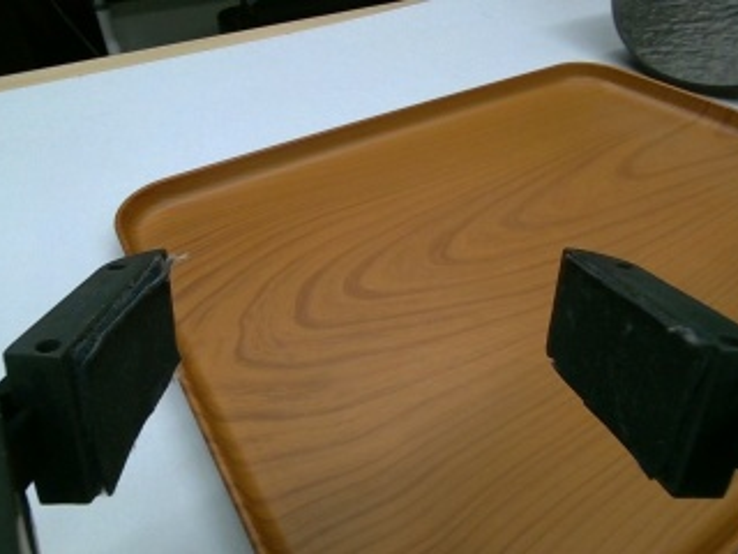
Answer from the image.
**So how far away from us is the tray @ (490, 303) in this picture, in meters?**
0.225 m

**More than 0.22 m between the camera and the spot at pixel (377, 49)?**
yes

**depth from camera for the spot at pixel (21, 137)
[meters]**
0.325 m

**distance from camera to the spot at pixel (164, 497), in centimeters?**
15.8 cm

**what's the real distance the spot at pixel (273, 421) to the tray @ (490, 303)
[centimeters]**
10.7 cm

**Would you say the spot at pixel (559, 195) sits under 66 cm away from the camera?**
yes

